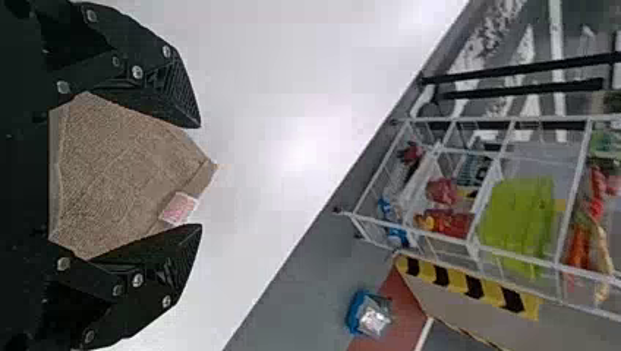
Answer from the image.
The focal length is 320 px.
**Question:** Given 80 centimetres, is the spot at (240, 148) nearer the camera than that?
**Answer:** Yes.

**Question:** Say the depth of the spot at (223, 120). (in cm) Say it as you would aloud.
**Answer:** Thirty-one centimetres.

**Question:** The spot at (513, 88) — depth (cm)? Say it as you would aloud.
**Answer:** One hundred ninety-six centimetres.

